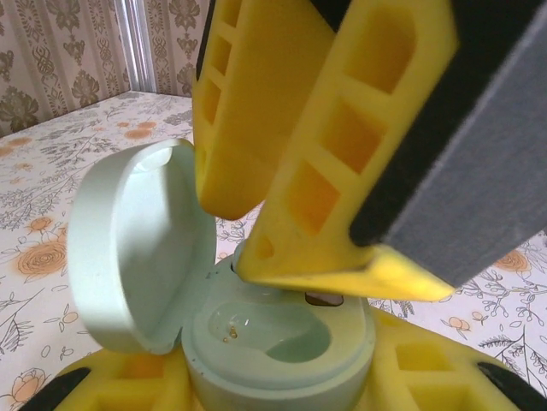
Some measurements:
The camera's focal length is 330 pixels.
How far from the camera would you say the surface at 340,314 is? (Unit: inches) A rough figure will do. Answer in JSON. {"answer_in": 3}
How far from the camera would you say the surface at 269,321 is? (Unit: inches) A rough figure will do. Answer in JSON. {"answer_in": 3}
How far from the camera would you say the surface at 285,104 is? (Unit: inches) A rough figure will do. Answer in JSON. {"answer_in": 3}
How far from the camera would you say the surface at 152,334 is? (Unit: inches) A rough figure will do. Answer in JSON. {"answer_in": 3}
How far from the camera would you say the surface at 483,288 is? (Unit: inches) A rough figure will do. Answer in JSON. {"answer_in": 11}
